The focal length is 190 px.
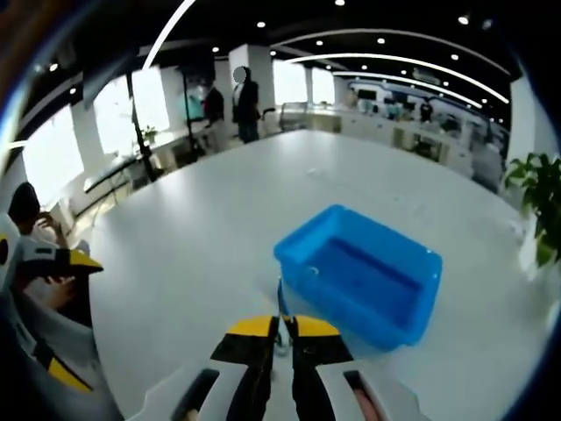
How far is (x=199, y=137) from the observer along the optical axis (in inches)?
74.53

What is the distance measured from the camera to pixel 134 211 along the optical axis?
39.7 cm

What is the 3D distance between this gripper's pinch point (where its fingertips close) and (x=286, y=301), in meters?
0.080

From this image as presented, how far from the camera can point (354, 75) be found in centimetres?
368.1

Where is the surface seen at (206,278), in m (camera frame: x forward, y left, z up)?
(0.231, 0.103, -0.073)

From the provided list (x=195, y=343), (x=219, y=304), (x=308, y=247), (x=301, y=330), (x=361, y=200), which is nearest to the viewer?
(x=301, y=330)

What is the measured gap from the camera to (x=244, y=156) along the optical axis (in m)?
0.648

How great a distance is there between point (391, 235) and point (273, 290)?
16.0 centimetres

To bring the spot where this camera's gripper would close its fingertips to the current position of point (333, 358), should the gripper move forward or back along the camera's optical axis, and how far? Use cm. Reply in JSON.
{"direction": "back", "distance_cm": 6.7}

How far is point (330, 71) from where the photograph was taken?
157.01 inches

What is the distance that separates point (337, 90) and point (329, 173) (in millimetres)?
5599

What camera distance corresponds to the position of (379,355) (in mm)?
136

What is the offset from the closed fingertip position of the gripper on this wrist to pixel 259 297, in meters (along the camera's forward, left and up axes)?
(0.081, 0.032, -0.025)

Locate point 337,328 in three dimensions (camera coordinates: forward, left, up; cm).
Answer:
(17.0, -5.9, -11.0)

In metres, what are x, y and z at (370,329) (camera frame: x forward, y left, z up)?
(0.139, -0.081, -0.097)

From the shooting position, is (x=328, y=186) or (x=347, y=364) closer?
(x=347, y=364)

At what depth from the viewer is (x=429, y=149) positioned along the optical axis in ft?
9.030

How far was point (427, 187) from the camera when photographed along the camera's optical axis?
16.43 inches

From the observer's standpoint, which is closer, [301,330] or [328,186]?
[301,330]

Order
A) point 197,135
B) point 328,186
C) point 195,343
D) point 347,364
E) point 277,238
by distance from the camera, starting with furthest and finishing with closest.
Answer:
point 197,135, point 328,186, point 277,238, point 195,343, point 347,364

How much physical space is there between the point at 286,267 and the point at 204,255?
13.9 centimetres

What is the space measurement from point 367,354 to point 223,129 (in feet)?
8.606

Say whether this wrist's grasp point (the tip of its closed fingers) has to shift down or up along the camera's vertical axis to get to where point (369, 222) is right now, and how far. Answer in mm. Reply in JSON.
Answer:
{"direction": "up", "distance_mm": 64}

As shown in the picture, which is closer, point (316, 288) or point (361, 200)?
point (316, 288)

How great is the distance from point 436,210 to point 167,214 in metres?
0.624

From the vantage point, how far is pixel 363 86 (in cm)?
371.0

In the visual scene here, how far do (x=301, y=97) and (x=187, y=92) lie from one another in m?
3.621
